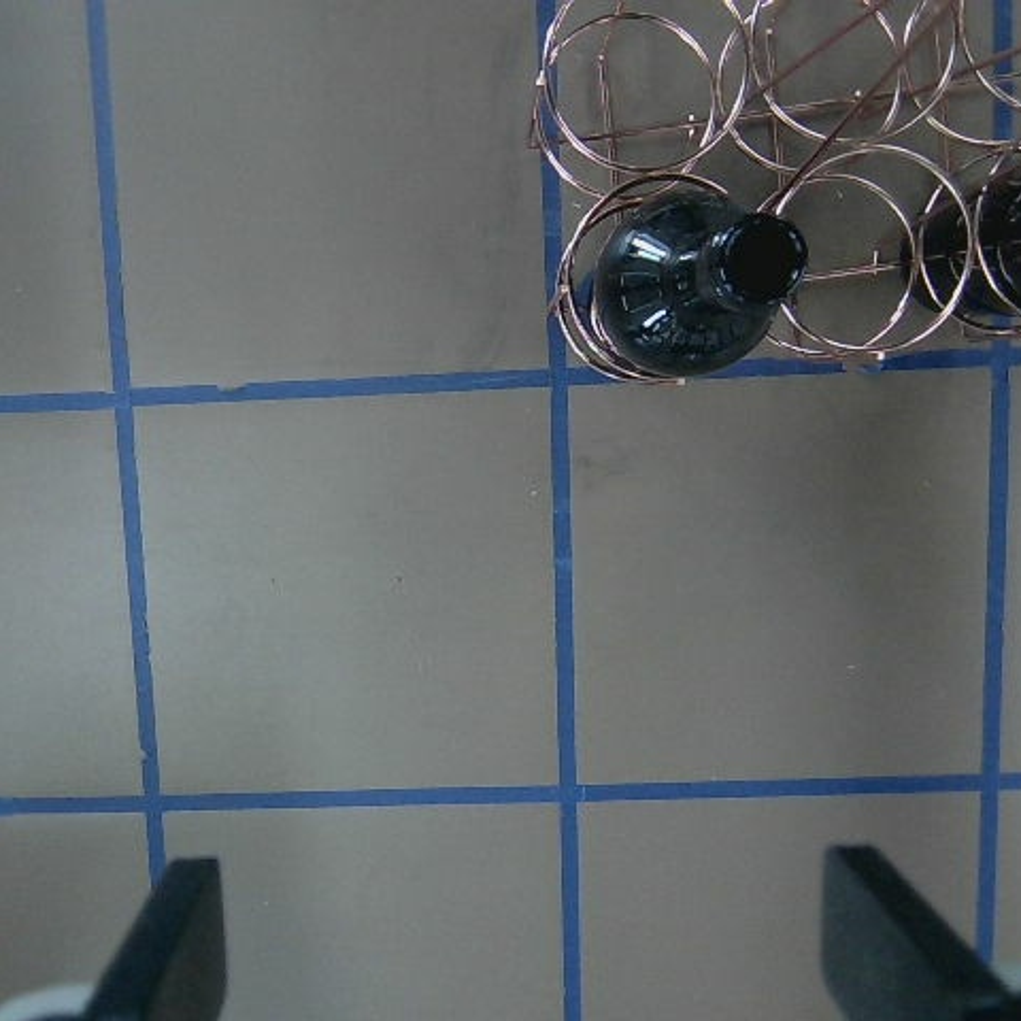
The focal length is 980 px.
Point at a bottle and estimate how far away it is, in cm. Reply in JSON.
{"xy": [685, 288], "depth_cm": 35.7}
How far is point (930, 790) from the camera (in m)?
0.561
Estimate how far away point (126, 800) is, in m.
0.583
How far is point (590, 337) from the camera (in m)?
0.436
